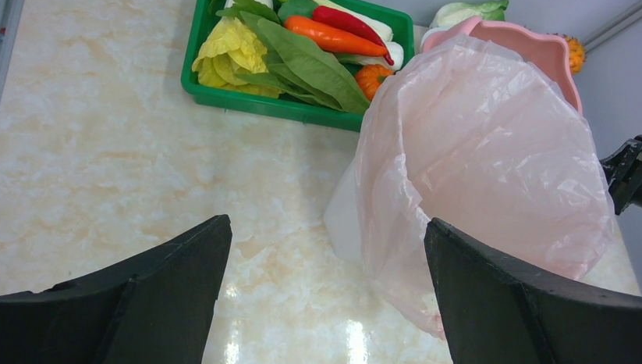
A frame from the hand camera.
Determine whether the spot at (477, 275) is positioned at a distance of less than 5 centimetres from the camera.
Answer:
No
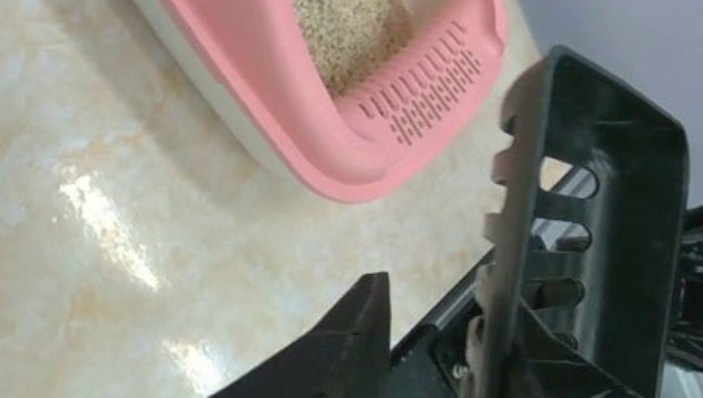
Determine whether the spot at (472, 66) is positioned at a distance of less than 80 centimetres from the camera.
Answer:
Yes
